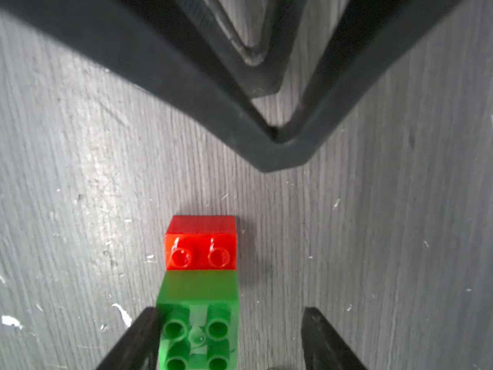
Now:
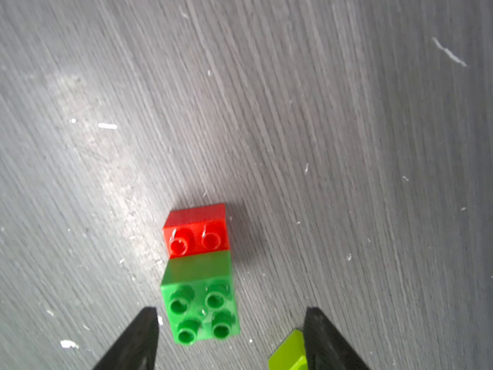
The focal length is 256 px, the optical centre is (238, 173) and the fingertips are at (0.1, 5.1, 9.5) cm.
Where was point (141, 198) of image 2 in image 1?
[153, 180]
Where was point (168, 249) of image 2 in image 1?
[168, 255]
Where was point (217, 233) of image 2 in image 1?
[226, 249]
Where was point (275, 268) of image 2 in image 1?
[272, 298]
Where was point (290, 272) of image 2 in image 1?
[285, 307]
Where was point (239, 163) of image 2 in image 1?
[270, 176]
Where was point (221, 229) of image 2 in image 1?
[232, 245]
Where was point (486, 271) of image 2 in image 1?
[470, 359]
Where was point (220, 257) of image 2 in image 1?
[226, 278]
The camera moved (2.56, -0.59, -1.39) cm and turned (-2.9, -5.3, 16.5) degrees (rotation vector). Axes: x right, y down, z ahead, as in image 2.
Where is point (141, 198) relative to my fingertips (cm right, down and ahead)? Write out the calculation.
Same point in image 1: (153, 180)
Lens distortion: small
With the camera's turn undone = (153, 180) rotated by (2.9, 5.3, -16.5) degrees = (182, 187)
Disparity in x = 182 - 141 = 41 px
Pixels from centre = 182 - 238 = -56 px
Depth = (focal length * move right - pixels from centre * move ahead) / disparity = (256 * 2.56 - (-56) * (-1.39)) / 41 = (655.36 - 77.84) / 41 = 577.52 / 41 = 14.1 cm
Right of the camera = (x - centre x) * depth / focal length = (141 - 238) * 14.1 / 256 = -5.3 cm
Down from the camera = (y - centre y) * depth / focal length = (198 - 173) * 14.1 / 256 = 1.4 cm
From the fingertips = (right, down, depth) - fingertips = (-5.3, 1.4, 14.1) - (0.1, 5.1, 9.5) = (-5.4, -3.7, 4.6) cm
Would the fingertips close on that exact spot? no
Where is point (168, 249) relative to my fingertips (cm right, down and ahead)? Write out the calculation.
Same point in image 1: (168, 255)
Lens distortion: small
With the camera's turn undone = (168, 255) rotated by (2.9, 5.3, -16.5) degrees = (217, 252)
Disparity in x = 217 - 168 = 49 px
Pixels from centre = 217 - 238 = -21 px
Depth = (focal length * move right - pixels from centre * move ahead) / disparity = (256 * 2.56 - (-21) * (-1.39)) / 49 = (655.36 - 29.19) / 49 = 626.17 / 49 = 12.8 cm
Right of the camera ~ -3.5 cm
Down from the camera ~ 3.5 cm
From the fingertips = (right, down, depth) - fingertips = (-3.5, 3.5, 12.8) - (0.1, 5.1, 9.5) = (-3.6, -1.6, 3.3) cm
Would the fingertips close on that exact spot? no
